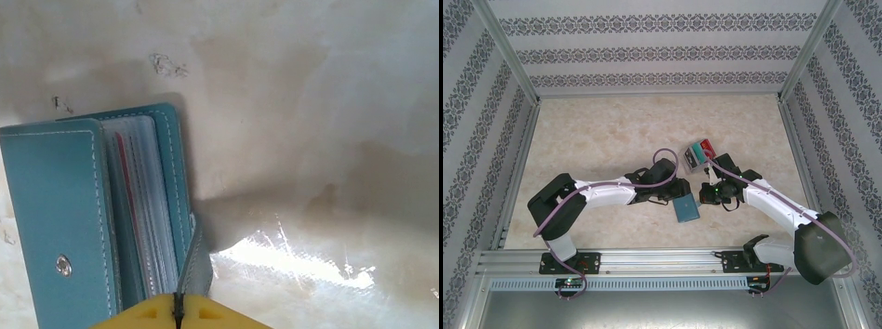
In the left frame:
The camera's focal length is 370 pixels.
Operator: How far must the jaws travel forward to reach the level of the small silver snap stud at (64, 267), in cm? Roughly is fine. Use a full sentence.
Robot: Moving straight along its axis, the tool tip reaches the level of the small silver snap stud at (64, 267) after 4 cm.
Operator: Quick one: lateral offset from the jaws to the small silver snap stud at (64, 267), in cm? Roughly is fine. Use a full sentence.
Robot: The arm's lateral step to align the jaws with the small silver snap stud at (64, 267) is 4 cm left.
